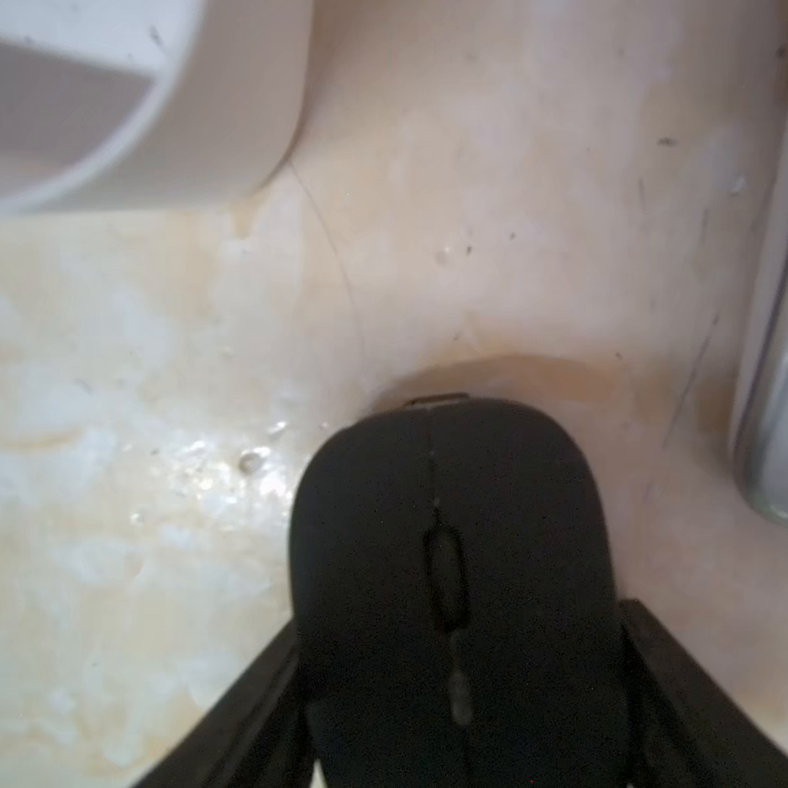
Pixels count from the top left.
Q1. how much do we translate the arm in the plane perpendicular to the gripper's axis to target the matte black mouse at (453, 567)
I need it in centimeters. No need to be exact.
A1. left: 0 centimeters, up: 3 centimeters

